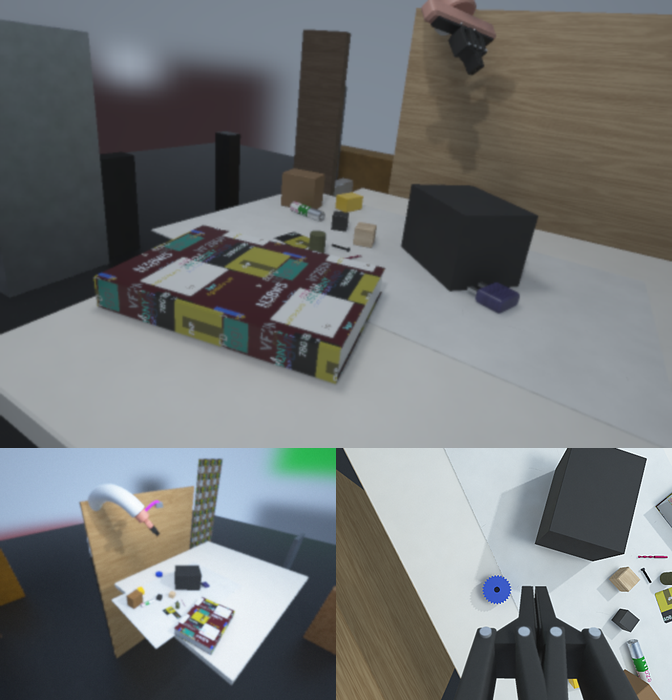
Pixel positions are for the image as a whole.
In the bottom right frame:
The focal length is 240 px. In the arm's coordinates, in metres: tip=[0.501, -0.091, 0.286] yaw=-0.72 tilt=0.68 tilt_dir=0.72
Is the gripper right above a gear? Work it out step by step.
Gear: pixel (499, 595)
Going straight down, the gripper lands at: (505, 591)
Gap right in the picture ≈ -0.010 m
Gap up in the picture ≈ -0.006 m
Picture right, in the arm's axes = (cos(yaw), sin(yaw)) = (cos(-0.72), sin(-0.72)) = (0.752, -0.659)
Picture up, in the arm's axes = (-sin(yaw), cos(yaw)) = (0.659, 0.752)
Move = gap right × picture right + gap up × picture up = -0.010 × (0.752, -0.659) + (-0.006) × (0.659, 0.752) = (-0.011, 0.002) m
Target = tip + move = (0.501, -0.091) + (-0.011, 0.002) = (0.490, -0.089) m
Length of the move = √((-0.011)² + 0.002²) = 0.011 m
Lined up (within 0.02 m)? 0.011 < 0.02, so yes
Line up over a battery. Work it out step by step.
Battery: pixel (639, 660)
Going straight down, the gripper lands at: (505, 591)
Gap right in the picture ≈ 0.215 m
Gap up in the picture ≈ -0.110 m
Picture right, in the arm's axes = (cos(yaw), sin(yaw)) = (cos(-0.72), sin(-0.72)) = (0.752, -0.659)
Picture up, in the arm's axes = (-sin(yaw), cos(yaw)) = (0.659, 0.752)
Move = gap right × picture right + gap up × picture up = 0.215 × (0.752, -0.659) + (-0.110) × (0.659, 0.752) = (0.089, -0.224) m
Target = tip + move = (0.501, -0.091) + (0.089, -0.224) = (0.590, -0.315) m
Length of the move = √(0.089² + (-0.224)²) = 0.241 m
Lined up already (within 0.02 m)? 0.241 ≥ 0.02, so no
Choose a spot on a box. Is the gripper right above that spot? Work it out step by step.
Box: pixel (591, 500)
Going straight down, the gripper lands at: (505, 591)
Gap right in the picture ≈ 0.107 m
Gap up in the picture ≈ 0.119 m
Picture right, in the arm's axes = (cos(yaw), sin(yaw)) = (cos(-0.72), sin(-0.72)) = (0.752, -0.659)
Picture up, in the arm's axes = (-sin(yaw), cos(yaw)) = (0.659, 0.752)
Move = gap right × picture right + gap up × picture up = 0.107 × (0.752, -0.659) + 0.119 × (0.659, 0.752) = (0.159, 0.019) m
Target = tip + move = (0.501, -0.091) + (0.159, 0.019) = (0.660, -0.072) m
Length of the move = √(0.159² + 0.019²) = 0.160 m
Lined up (within 0.02 m)? 0.160 ≥ 0.02, so no
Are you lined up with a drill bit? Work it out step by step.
Drill bit: pixel (654, 557)
Going straight down, the gripper lands at: (505, 591)
Gap right in the picture ≈ 0.259 m
Gap up in the picture ≈ 0.058 m
Picture right, in the arm's axes = (cos(yaw), sin(yaw)) = (cos(-0.72), sin(-0.72)) = (0.752, -0.659)
Picture up, in the arm's axes = (-sin(yaw), cos(yaw)) = (0.659, 0.752)
Move = gap right × picture right + gap up × picture up = 0.259 × (0.752, -0.659) + 0.058 × (0.659, 0.752) = (0.233, -0.127) m
Target = tip + move = (0.501, -0.091) + (0.233, -0.127) = (0.734, -0.218) m
Length of the move = √(0.233² + (-0.127)²) = 0.265 m
Lined up (within 0.02 m)? 0.265 ≥ 0.02, so no
